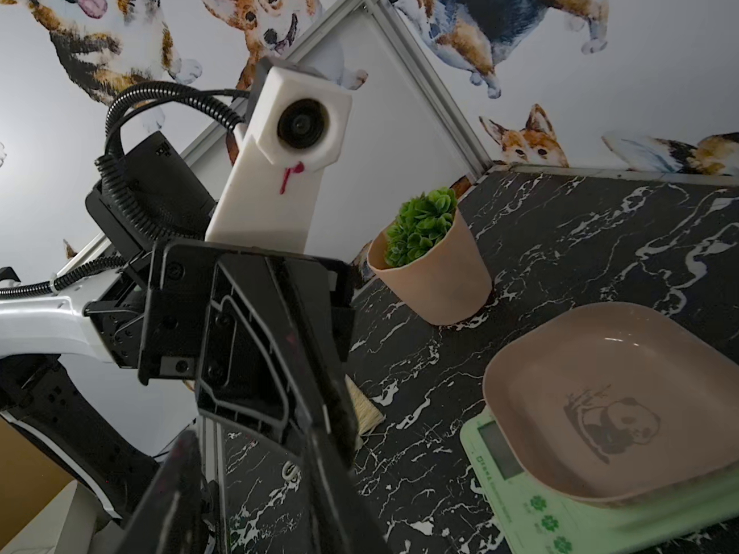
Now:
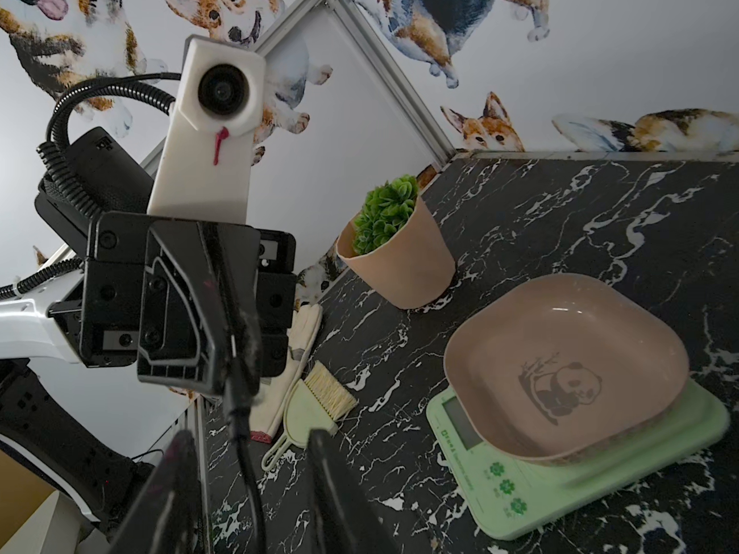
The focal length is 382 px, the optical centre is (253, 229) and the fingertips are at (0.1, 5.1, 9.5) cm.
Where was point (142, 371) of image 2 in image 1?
[204, 406]
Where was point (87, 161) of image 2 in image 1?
[142, 172]
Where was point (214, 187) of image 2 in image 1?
[277, 217]
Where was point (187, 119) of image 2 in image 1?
[263, 151]
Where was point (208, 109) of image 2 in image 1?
[285, 142]
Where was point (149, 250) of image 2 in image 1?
[217, 285]
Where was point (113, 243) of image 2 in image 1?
[179, 274]
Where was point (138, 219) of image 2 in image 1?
[206, 251]
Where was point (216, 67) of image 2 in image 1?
[299, 101]
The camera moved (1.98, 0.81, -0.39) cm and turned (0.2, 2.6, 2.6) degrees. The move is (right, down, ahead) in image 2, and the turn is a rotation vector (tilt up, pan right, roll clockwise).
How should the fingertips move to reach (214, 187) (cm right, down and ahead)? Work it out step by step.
Same point in image 1: (277, 217)
Lens distortion: small
Without the rotation = (277, 217) rotated by (-0.2, -2.6, -2.6) degrees = (259, 218)
Shift in x = 259 - 214 = 45 px
Pixels from centre = 259 - 253 = 6 px
Depth = (focal length · move right - pixels from centre · move ahead) / shift = (382 · 1.98 - 6 · (-0.39)) / 45 = (756.36 - (-2.34)) / 45 = 758.7 / 45 = 16.9 cm
Right of the camera = (x - centre x) · depth / focal length = (214 - 253) · 16.9 / 382 = -1.7 cm
Down from the camera = (y - centre y) · depth / focal length = (187 - 229) · 16.9 / 382 = -1.9 cm
From the fingertips = (right, down, depth) - fingertips = (-1.7, -1.9, 16.9) - (0.1, 5.1, 9.5) = (-1.8, -7.0, 7.4) cm
Between the fingers? no
